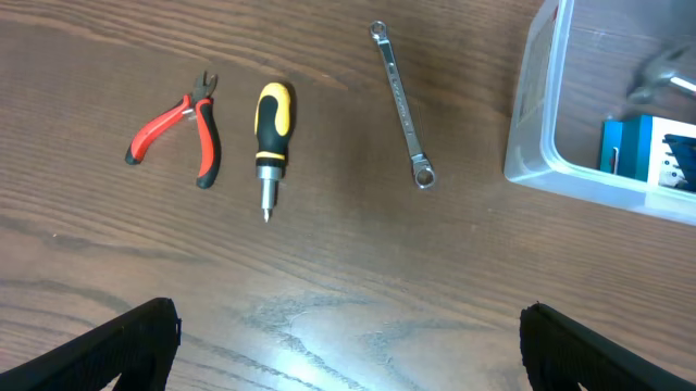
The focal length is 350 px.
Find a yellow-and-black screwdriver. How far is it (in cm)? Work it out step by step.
Location: (272, 128)
Opposite edges: (272, 83), (272, 209)
Size in the image = 209 - 83 = 126 px
Physical size ~ 10.9 cm
Distance from the camera = focal length * physical size / size in the image = 350 * 10.9 / 126 = 30.3 cm
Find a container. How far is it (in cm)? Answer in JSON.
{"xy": [595, 38], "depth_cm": 33.0}
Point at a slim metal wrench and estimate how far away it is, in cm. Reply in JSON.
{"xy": [424, 174], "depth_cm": 31.6}
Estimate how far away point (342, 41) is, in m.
0.338
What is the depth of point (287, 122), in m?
0.306
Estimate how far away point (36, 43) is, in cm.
34.5
